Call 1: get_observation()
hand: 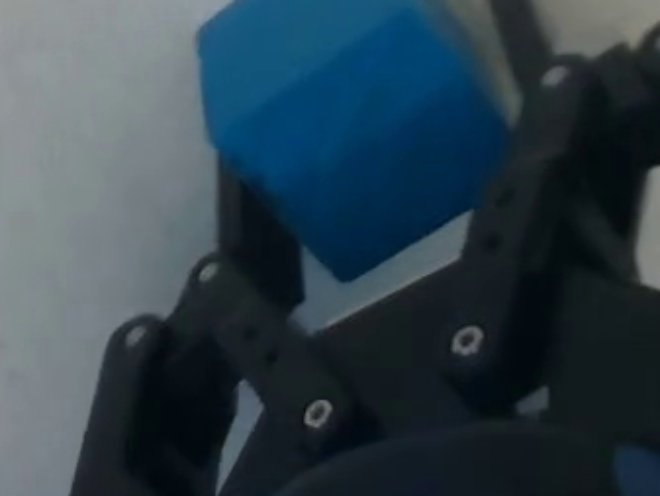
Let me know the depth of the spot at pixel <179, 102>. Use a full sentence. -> From the viewpoint of this photo, the spot at pixel <179, 102> is 28.3 centimeters away.
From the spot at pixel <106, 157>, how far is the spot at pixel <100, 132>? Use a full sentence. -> A straight line from the spot at pixel <106, 157> to the spot at pixel <100, 132> would be 0.8 centimeters long.
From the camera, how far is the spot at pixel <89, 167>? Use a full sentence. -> Along the camera's viewing axis, the spot at pixel <89, 167> is 29.1 centimeters out.
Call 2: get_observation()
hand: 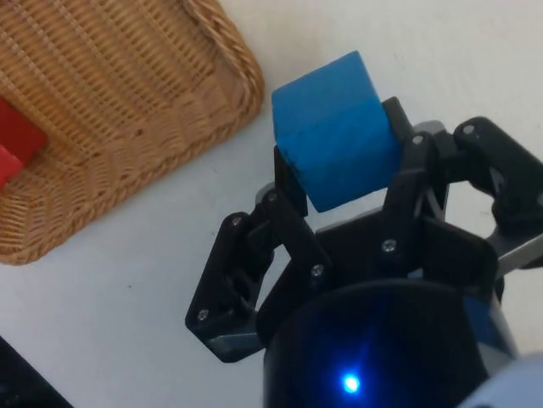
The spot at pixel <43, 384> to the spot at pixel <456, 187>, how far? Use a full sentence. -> The straight-line distance between the spot at pixel <43, 384> and the spot at pixel <456, 187> is 52.4 centimeters.
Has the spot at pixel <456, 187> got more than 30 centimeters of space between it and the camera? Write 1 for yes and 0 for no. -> 1
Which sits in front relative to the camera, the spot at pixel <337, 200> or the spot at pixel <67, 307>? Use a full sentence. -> The spot at pixel <337, 200> and the spot at pixel <67, 307> differ in depth, and the closer of them is the spot at pixel <337, 200>.
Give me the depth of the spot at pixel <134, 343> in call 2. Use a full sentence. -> The camera is separated from the spot at pixel <134, 343> in call 2 by 58.5 centimeters.
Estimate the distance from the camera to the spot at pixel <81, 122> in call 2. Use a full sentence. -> Relative to the camera, the spot at pixel <81, 122> in call 2 sits at a depth of 42.7 centimeters.
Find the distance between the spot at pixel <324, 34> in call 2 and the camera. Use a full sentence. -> The spot at pixel <324, 34> in call 2 appears at a camera distance of 39.3 centimeters.
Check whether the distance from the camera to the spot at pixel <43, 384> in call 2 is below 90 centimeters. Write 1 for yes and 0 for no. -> 1
